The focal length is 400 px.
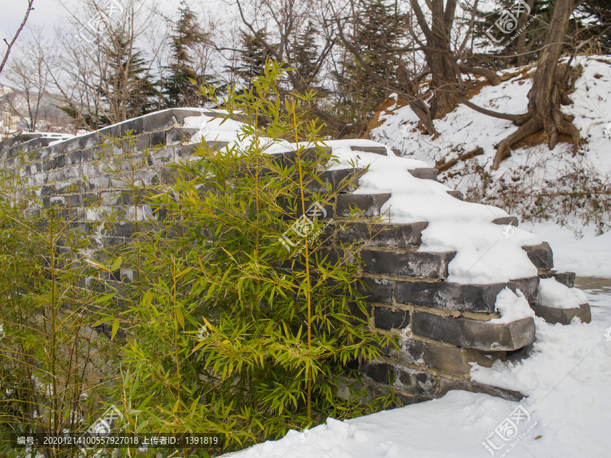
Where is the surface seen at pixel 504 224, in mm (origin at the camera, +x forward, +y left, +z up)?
(2334, -1173, 28)

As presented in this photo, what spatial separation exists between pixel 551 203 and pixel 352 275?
4.97 meters

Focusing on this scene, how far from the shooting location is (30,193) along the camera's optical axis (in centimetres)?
546

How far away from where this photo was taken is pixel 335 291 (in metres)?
2.24

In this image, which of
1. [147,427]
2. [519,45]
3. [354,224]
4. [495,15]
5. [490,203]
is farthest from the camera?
[495,15]

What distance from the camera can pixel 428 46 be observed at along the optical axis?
6957 mm

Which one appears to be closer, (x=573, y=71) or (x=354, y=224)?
(x=354, y=224)

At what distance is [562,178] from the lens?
5648 millimetres

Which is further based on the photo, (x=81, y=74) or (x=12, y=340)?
(x=81, y=74)

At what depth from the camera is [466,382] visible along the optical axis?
72.2 inches

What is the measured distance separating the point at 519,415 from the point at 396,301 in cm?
72

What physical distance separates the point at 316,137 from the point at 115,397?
1783 mm

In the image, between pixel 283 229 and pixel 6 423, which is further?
pixel 6 423

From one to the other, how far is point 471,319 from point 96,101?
44.1ft

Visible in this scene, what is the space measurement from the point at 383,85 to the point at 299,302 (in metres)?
6.36

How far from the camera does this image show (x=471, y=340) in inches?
71.3

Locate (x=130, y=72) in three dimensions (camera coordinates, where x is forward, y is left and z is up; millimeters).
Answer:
(12656, 5622, 5002)

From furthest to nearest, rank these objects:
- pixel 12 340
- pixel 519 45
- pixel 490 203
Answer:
pixel 519 45, pixel 490 203, pixel 12 340

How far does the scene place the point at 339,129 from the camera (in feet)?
27.7

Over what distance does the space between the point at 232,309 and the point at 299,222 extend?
1.82 ft

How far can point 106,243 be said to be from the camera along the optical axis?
4234mm

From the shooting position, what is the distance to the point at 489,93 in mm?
7539

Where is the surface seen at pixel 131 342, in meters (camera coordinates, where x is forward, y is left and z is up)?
(1.81, 0.80, -0.52)
